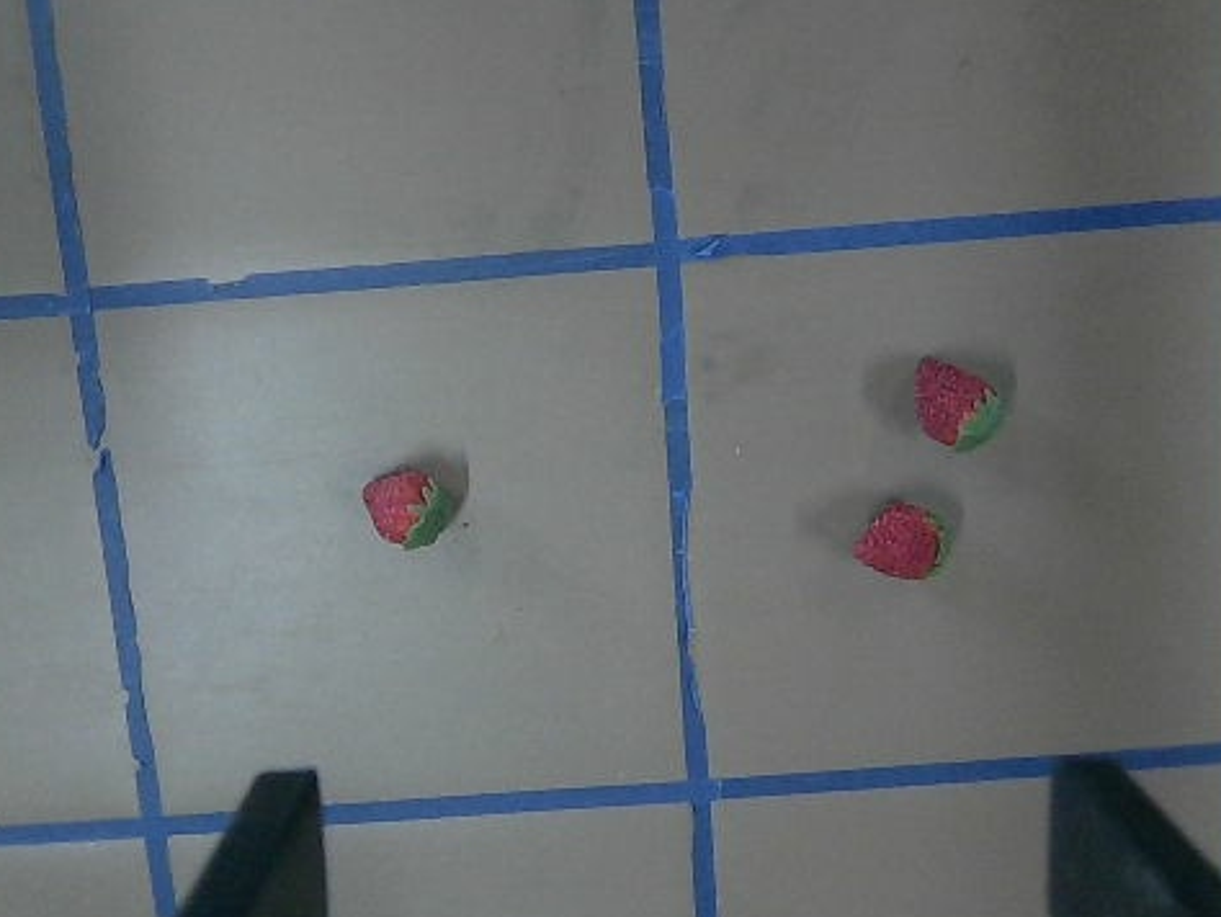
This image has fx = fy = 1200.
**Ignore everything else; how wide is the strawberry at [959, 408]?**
That'd be about 3.3 centimetres.

